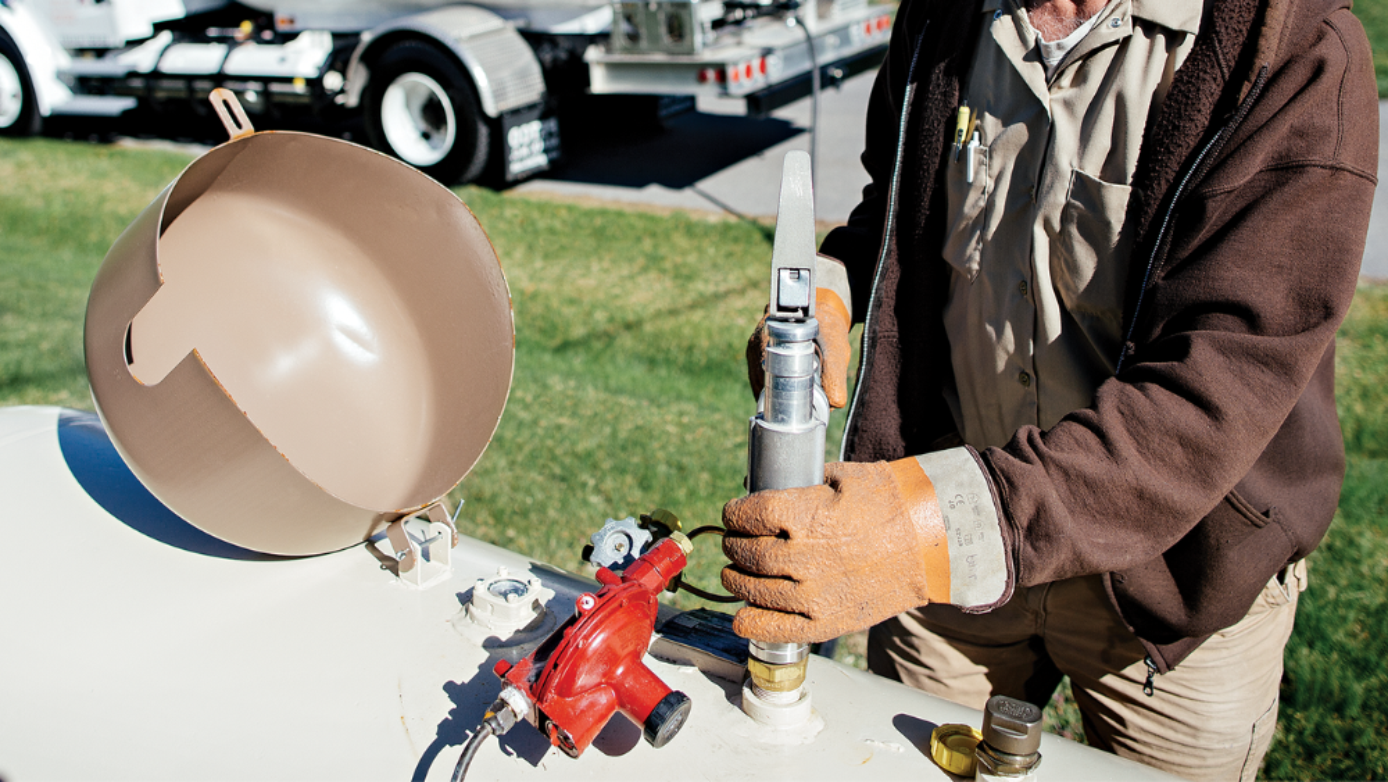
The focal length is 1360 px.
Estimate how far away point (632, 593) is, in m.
0.907
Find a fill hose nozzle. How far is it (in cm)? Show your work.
Location: (789, 422)
Edge pixels: (776, 722), (801, 152)
Size in pixels = √((801 − 776)² + (722 − 152)²) = 571 px
True size ≈ 35.0 cm
Depth = focal length × true size / size in pixels = 1360 × 35.0 / 571 = 83.4 cm
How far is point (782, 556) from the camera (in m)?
0.850
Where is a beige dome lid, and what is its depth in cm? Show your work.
Location: (299, 340)
Edge pixels: (95, 386), (507, 299)
Size in pixels = √((507 − 95)² + (386 − 299)²) = 421 px
True size ≈ 32.6 cm
Depth = focal length × true size / size in pixels = 1360 × 32.6 / 421 = 105.3 cm
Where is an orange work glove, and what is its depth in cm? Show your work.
Location: (837, 552)
Edge pixels: (723, 585), (943, 518)
Size in pixels = √((943 − 723)² + (585 − 518)²) = 230 px
True size ≈ 14.5 cm
Depth = focal length × true size / size in pixels = 1360 × 14.5 / 230 = 85.7 cm
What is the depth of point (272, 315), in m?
1.082
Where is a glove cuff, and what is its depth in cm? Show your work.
Location: (968, 528)
Edge pixels: (947, 449), (987, 609)
Size in pixels = √((987 − 947)² + (609 − 449)²) = 165 px
True size ≈ 10.5 cm
Depth = focal length × true size / size in pixels = 1360 × 10.5 / 165 = 86.5 cm
